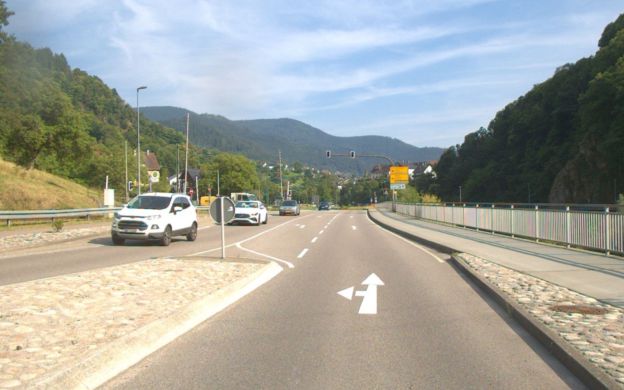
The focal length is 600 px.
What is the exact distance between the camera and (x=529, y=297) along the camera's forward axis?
8.71 meters

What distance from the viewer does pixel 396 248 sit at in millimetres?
19787

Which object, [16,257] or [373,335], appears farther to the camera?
[16,257]

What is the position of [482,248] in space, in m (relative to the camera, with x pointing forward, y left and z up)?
(17.00, -4.87, -1.46)

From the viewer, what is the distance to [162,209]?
64.7ft

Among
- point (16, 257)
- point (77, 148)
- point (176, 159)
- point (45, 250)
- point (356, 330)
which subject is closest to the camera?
point (356, 330)

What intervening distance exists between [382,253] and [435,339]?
10.9 meters

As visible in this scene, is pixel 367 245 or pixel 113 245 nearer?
pixel 113 245

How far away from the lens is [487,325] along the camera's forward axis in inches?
296

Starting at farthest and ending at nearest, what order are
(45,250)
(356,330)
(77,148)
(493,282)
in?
(77,148) > (45,250) > (493,282) > (356,330)

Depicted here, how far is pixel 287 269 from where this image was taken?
43.1ft

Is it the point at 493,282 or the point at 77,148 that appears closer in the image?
the point at 493,282

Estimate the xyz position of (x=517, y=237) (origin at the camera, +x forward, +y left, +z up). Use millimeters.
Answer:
(20838, -7203, -1420)

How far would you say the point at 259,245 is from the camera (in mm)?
19780

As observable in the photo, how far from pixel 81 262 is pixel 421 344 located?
977 centimetres

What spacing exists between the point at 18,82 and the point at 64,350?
50773 millimetres

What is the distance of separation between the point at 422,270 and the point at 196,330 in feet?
24.6

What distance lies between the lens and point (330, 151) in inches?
2905

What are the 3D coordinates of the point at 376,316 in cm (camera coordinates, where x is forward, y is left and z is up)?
(794, -86, -154)

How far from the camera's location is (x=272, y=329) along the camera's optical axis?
6.86 metres

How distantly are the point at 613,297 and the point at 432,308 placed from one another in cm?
264

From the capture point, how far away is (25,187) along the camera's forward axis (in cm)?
4570

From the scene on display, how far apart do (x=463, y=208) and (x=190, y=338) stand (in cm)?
2398
